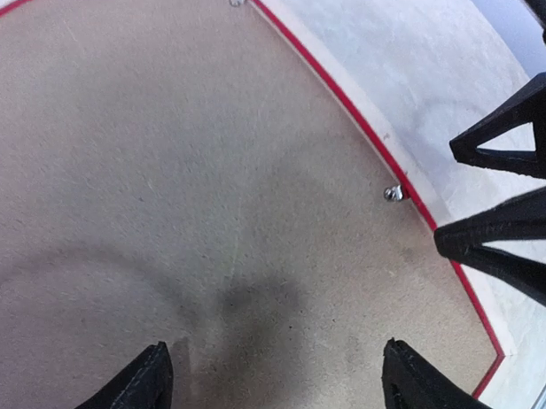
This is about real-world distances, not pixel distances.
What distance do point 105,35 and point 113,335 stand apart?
169 millimetres

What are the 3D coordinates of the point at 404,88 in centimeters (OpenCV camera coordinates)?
(10.3, -9.1, 22.0)

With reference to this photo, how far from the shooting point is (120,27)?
158mm

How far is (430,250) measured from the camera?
17.2cm

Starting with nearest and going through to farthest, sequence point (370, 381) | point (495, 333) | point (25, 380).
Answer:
point (25, 380)
point (370, 381)
point (495, 333)

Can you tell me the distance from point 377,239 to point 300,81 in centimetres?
10.3

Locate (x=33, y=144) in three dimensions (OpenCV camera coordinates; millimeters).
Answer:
(-124, -31, 127)

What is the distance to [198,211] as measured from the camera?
0.465 feet

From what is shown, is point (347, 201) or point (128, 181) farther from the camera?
point (347, 201)

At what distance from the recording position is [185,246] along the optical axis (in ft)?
0.446

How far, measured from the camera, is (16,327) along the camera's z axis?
0.337 ft

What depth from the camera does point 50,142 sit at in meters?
0.130

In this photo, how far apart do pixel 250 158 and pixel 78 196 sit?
0.285 ft

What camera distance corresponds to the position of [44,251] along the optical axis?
117mm

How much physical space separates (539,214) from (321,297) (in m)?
0.104

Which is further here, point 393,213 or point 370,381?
point 393,213

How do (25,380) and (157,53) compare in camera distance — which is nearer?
(25,380)

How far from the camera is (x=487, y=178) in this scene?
0.222 metres

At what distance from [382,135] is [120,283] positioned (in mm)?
160

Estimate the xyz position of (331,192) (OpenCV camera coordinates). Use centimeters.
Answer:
(3.1, -0.6, 16.3)

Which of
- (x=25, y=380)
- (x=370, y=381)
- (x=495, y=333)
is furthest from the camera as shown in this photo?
(x=495, y=333)

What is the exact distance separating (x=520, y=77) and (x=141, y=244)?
48.3 cm

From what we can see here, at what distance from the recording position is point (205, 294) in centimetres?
13.2
